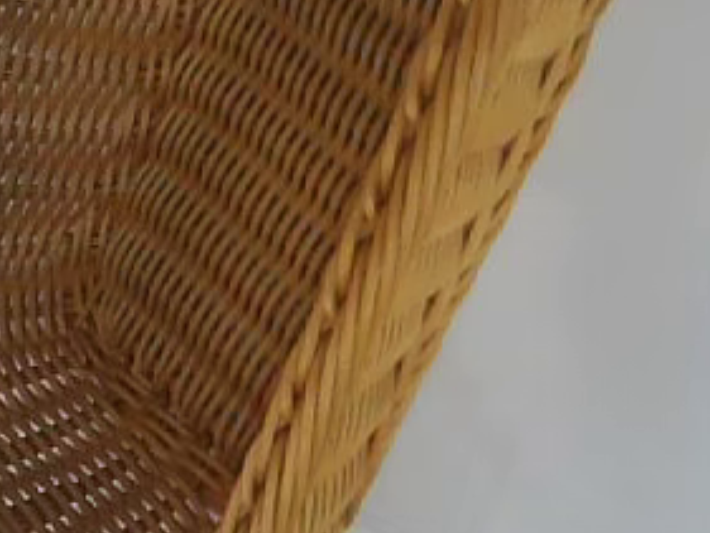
Of the point at 701,253 and the point at 213,1, the one in front from the camera's view is the point at 701,253.
The point at 678,506 lies at a distance from the point at 428,362 of about 0.076 meters.
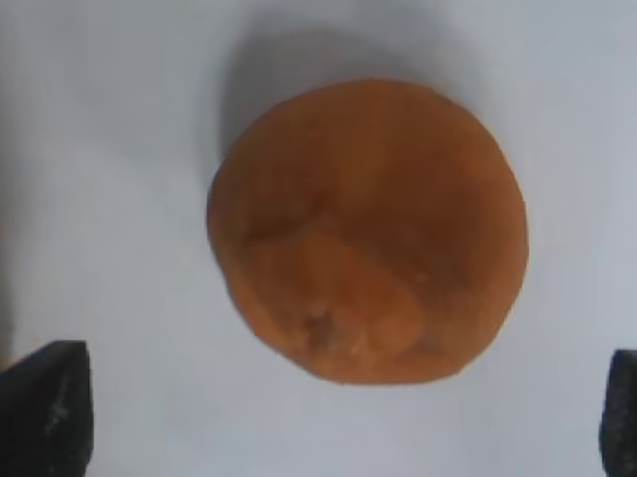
Of the point at 46,421 and the point at 434,24, the one in front from the camera's view is the point at 46,421.
The point at 46,421 lies at a distance from the point at 108,439 of about 0.159 meters.
